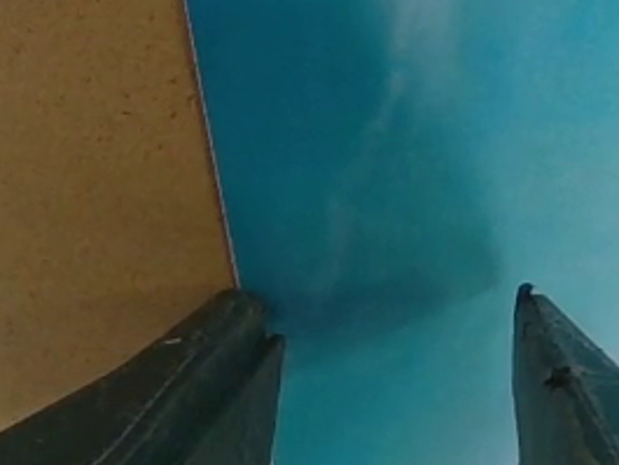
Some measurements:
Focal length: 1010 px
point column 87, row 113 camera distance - 139 millimeters
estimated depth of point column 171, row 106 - 140 millimeters
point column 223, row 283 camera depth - 155 millimeters
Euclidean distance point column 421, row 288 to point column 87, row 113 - 58 millimeters
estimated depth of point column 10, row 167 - 141 millimeters
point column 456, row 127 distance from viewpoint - 148 millimeters
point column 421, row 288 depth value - 161 millimeters
